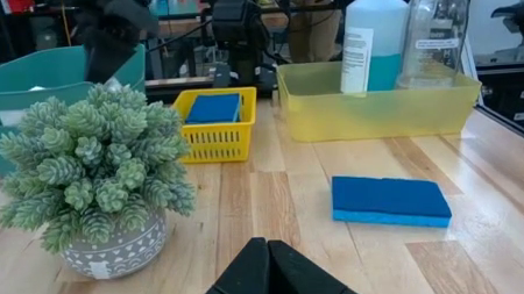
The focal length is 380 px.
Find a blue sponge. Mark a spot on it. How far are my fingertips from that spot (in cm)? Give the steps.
Where the fingertips would meet: at (270, 257), depth ≈ 11.0 cm
Blue sponge: at (389, 200), depth ≈ 36.1 cm
Forward = object depth - fingertip depth = 36.1 - 11.0 = 25.1 cm
Right of the fingertips ≈ 13.8 cm
Down from the fingertips ≈ -1.1 cm
Total distance = √(forward² + right² + down²) = √(25.1² + 13.8² + (-1.1)²) = 28.7 cm
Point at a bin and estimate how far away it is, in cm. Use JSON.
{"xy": [25, 71], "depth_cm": 58.1}
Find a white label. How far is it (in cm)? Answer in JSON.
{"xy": [358, 36], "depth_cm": 54.1}
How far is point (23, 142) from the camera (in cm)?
25.1
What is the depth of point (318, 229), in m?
0.353
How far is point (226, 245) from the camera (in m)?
0.342
